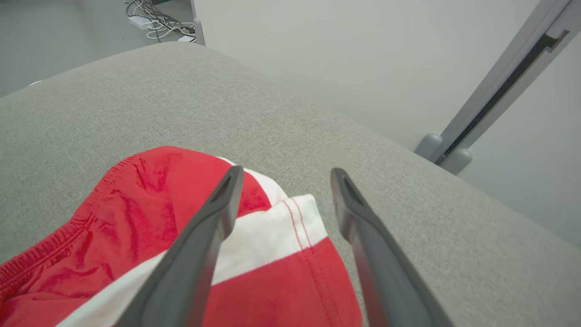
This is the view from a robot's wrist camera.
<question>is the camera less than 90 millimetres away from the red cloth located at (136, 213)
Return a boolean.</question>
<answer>False</answer>
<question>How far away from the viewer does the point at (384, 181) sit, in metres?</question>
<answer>0.26 metres.</answer>
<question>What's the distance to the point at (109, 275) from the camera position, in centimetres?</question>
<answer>16 centimetres.</answer>
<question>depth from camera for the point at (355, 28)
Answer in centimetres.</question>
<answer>51 centimetres.</answer>
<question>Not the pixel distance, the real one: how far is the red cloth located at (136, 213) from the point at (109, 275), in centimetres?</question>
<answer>5 centimetres.</answer>
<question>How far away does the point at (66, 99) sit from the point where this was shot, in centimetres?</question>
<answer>31 centimetres.</answer>
